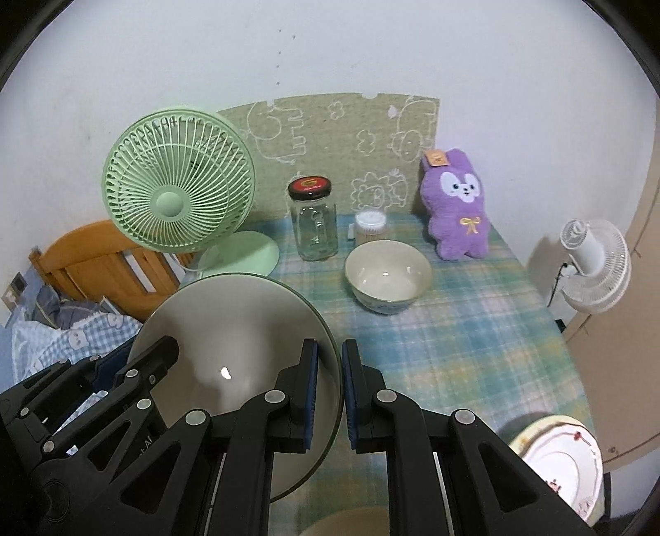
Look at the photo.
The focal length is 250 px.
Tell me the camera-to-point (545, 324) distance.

I'd estimate 319 millimetres.

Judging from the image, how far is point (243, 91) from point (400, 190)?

Estimated: 382 millimetres.

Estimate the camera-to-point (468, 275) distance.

Around 414 millimetres.

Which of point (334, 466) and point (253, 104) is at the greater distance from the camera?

Looks like point (253, 104).

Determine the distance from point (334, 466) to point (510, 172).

Around 678 millimetres.

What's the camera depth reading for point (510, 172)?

455 millimetres from the camera.

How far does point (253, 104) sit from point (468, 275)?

approx 508 millimetres

